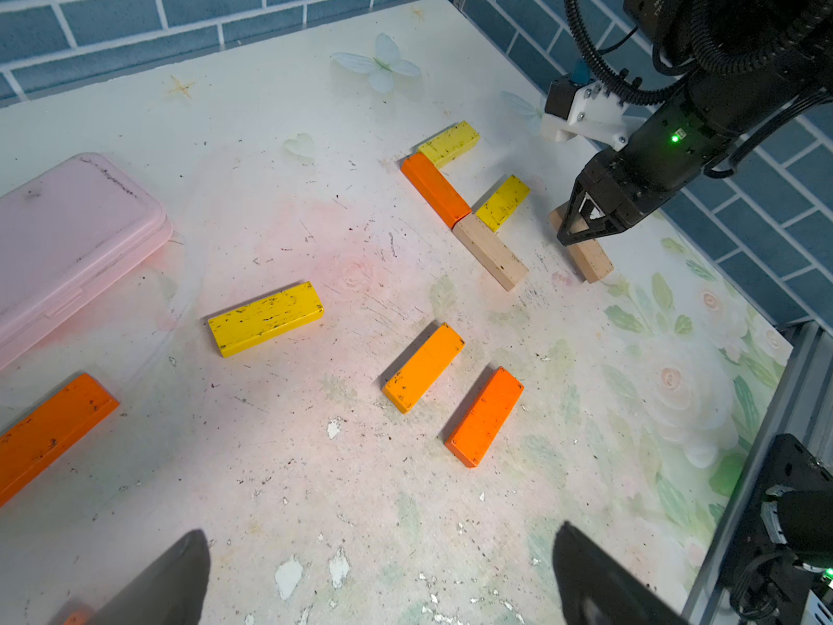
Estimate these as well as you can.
Work out where to send the fingers, relative to themselves, to reach the orange bar at x=421, y=172. Roughly is fine.

Right by 0.04 meters, up by 0.06 meters, forward by 0.35 meters

how much further forward from the fingertips to the orange block at x=36, y=441
Roughly is fine.

0.11 meters

What lateral correction lines the TCP up with the orange block at x=36, y=441? Roughly is fine.

Left by 0.22 meters

